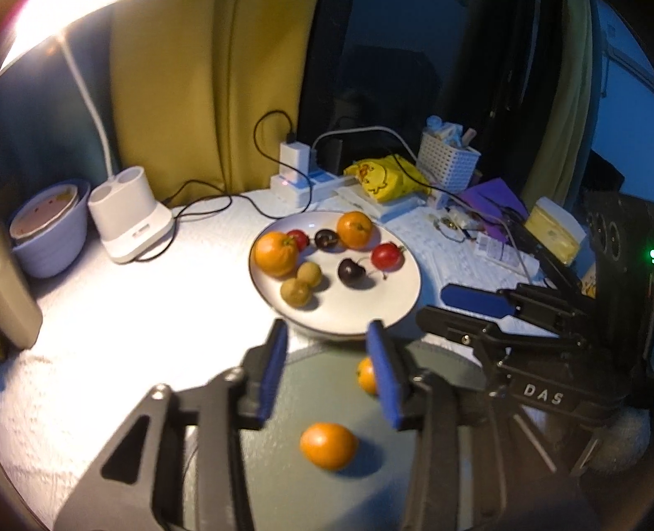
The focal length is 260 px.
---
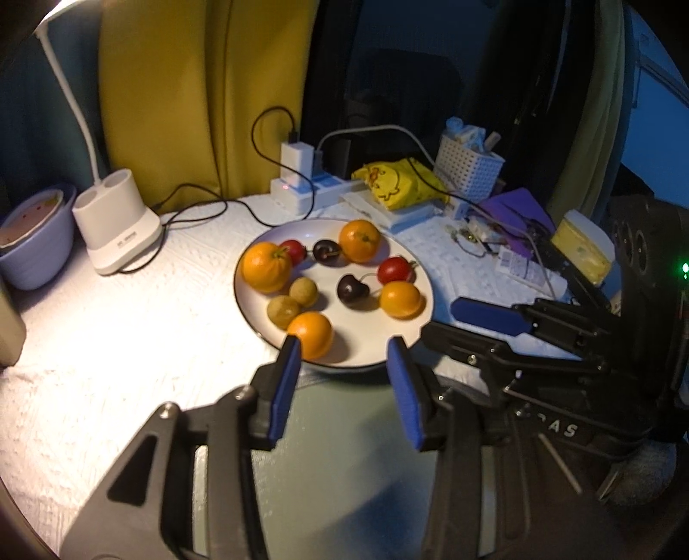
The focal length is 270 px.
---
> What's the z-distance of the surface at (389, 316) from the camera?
23.5 cm
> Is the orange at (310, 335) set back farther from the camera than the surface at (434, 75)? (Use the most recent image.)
no
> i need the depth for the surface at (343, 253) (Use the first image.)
30.2 cm
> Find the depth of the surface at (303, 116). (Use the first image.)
39.6 cm
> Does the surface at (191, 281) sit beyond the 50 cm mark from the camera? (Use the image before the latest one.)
no
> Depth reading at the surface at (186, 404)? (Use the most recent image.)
14.9 cm
